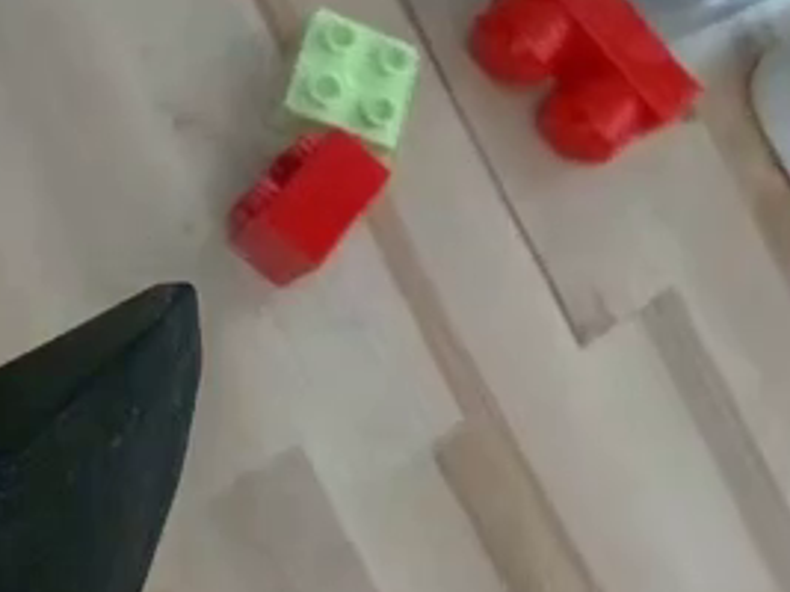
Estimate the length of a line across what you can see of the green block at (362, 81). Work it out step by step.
True size ≈ 3.2 cm
Edge pixels: (295, 56), (409, 100)
Size in pixels = sqrt((409 - 295)^2 + (100 - 56)^2) = 122 px
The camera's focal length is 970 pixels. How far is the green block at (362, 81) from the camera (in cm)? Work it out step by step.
Distance from the camera = focal length * true size / size in pixels = 970 * 3.2 / 122 = 25.4 cm
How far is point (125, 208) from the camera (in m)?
0.242
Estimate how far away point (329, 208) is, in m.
0.231
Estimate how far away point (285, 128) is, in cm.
25.8
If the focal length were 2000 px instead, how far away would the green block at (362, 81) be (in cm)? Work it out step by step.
Distance from the camera = focal length * true size / size in pixels = 2000 * 3.2 / 122 = 52.5 cm
